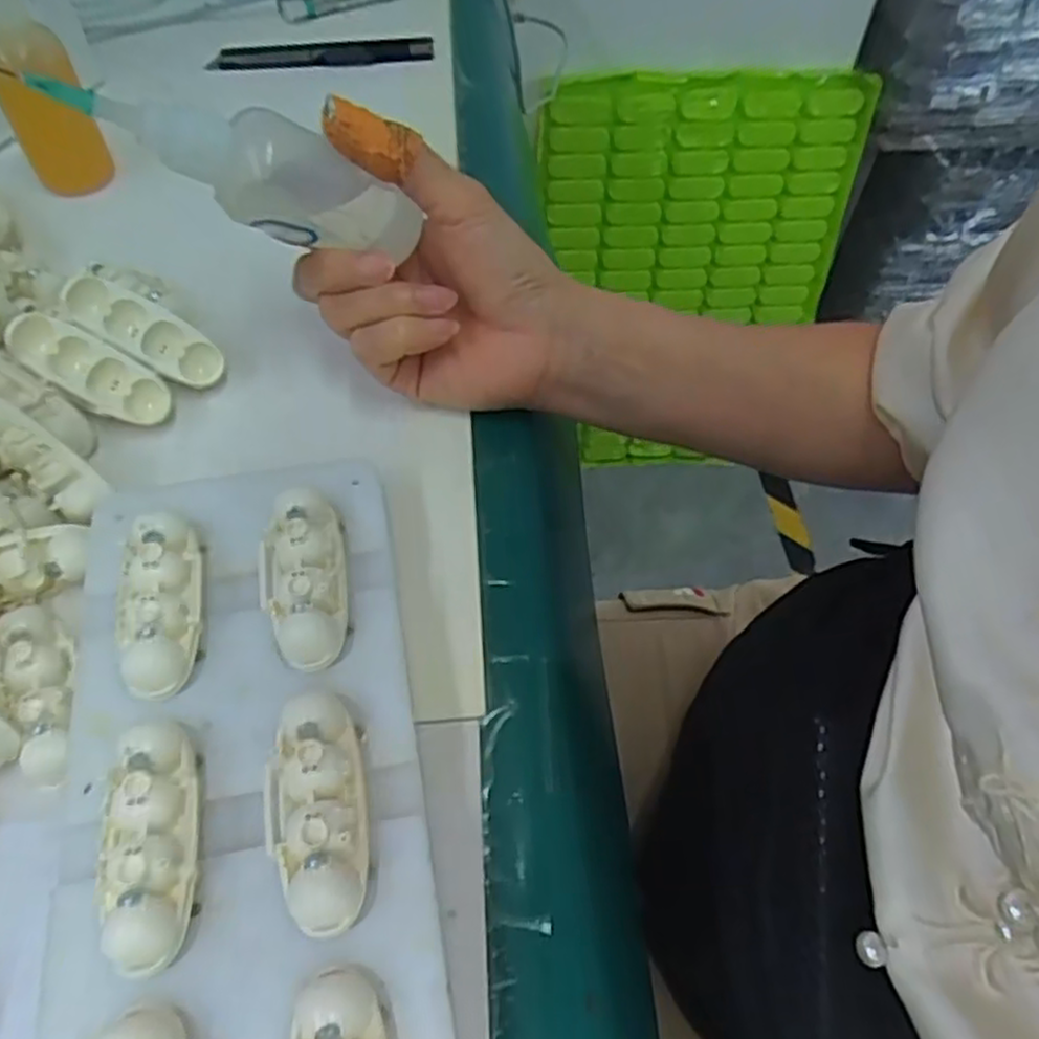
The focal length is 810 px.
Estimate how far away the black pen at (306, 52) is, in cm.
46.6
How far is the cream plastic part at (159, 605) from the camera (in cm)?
25.4
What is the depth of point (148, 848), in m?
0.207
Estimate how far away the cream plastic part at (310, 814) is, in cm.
22.0
